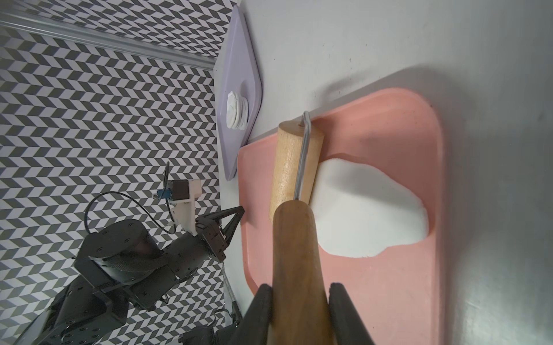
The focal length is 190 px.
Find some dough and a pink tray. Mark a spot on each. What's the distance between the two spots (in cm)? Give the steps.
Dough: at (367, 215), depth ≈ 14.3 cm
Pink tray: at (389, 298), depth ≈ 13.9 cm
Offset in the image plane ≈ 5.7 cm
Depth offset = 14.3 − 13.9 = 0.4 cm
Straight-line distance = √(offset in the image plane² + depth offset²) = √(5.7² + 0.4²) = 5.7 cm
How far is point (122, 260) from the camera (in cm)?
24.6
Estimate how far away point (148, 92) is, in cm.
61.7
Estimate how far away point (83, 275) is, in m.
0.24
